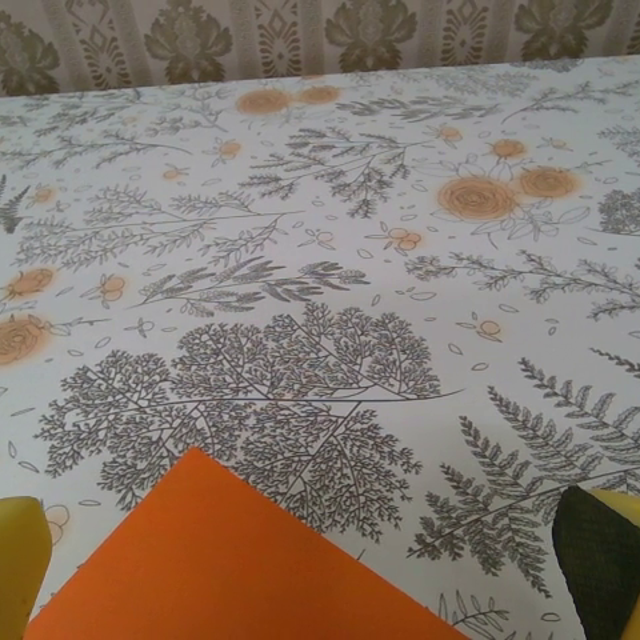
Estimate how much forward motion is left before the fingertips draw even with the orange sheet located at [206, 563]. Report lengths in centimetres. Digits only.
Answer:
4.5
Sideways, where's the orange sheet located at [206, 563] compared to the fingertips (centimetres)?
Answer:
left by 3.0
